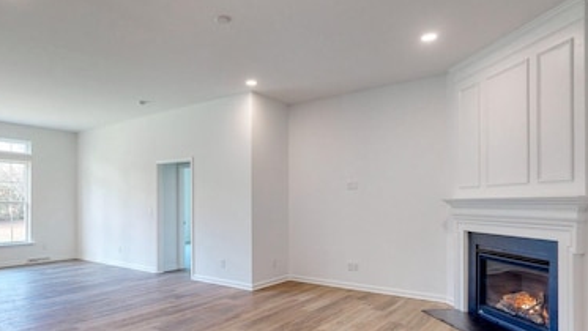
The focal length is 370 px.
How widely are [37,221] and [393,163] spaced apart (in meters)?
7.19

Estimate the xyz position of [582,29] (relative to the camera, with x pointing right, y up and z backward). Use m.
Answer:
(2.20, 1.02, -3.14)

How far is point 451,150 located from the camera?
15.0 ft

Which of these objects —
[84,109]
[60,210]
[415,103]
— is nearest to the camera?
[415,103]

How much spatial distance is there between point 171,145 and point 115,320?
3.27 m

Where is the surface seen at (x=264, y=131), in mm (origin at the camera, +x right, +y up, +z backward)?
(-475, 472, -5547)

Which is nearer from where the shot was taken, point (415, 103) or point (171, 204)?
point (415, 103)

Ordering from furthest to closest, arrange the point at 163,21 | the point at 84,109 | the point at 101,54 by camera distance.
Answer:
1. the point at 84,109
2. the point at 101,54
3. the point at 163,21

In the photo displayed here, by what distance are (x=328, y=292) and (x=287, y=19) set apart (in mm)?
3494

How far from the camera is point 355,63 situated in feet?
14.4

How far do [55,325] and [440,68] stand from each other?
5.13 m

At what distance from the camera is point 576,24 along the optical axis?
10.5 feet

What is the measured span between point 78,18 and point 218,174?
9.51ft

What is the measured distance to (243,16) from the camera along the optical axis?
3.25m

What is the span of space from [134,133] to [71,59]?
296 cm

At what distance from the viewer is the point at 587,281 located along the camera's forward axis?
2.97m

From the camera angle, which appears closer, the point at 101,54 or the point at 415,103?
the point at 101,54

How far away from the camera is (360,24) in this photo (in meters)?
3.47

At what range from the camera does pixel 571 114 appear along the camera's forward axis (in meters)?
3.17

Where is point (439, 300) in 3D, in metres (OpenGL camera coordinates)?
(1.77, -1.69, -4.56)

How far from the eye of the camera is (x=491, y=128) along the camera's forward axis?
394 cm

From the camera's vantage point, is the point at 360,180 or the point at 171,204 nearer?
the point at 360,180

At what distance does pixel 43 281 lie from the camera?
219 inches
